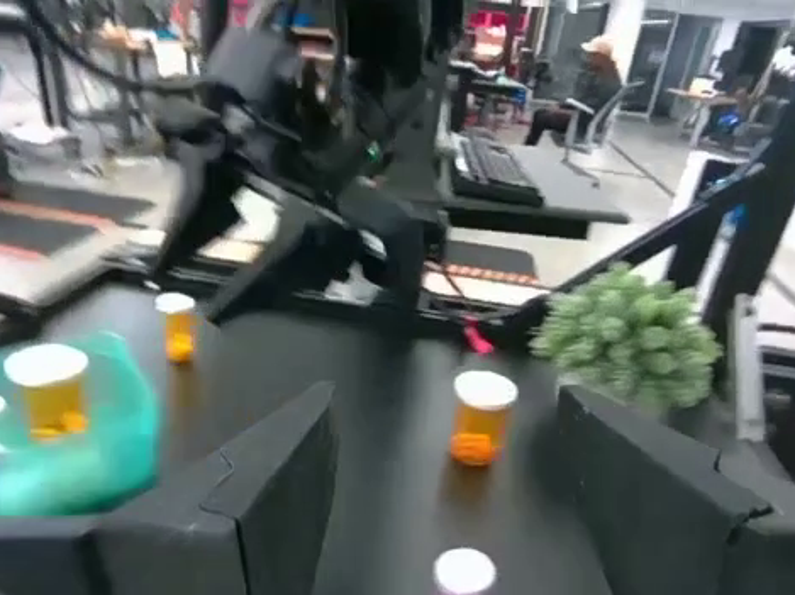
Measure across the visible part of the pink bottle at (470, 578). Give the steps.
Real size ≈ 3.1 cm
Endpoints: (434, 578), (495, 578)
Size in the image = 495 - 434 = 61 px
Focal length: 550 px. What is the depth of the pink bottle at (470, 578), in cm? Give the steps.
Distance from the camera = focal length * real size / size in the image = 550 * 3.1 / 61 = 28.0 cm
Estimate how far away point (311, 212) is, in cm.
27.5
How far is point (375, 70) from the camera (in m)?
0.30
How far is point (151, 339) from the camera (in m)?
0.56
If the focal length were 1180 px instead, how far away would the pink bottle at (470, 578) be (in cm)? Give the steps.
Distance from the camera = focal length * real size / size in the image = 1180 * 3.1 / 61 = 60.0 cm
